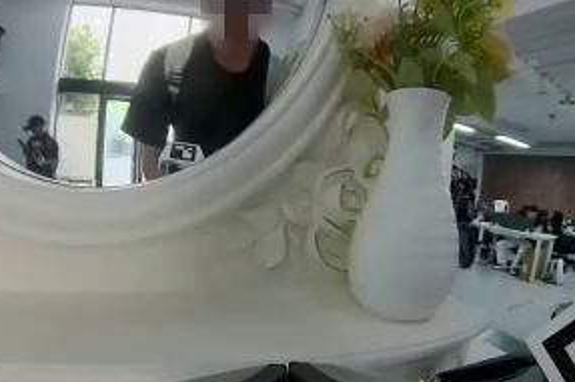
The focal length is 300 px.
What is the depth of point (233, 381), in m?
0.089
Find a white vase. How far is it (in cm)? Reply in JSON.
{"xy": [403, 253], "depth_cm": 23.7}
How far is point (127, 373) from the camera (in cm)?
15.4
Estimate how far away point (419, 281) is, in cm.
23.3
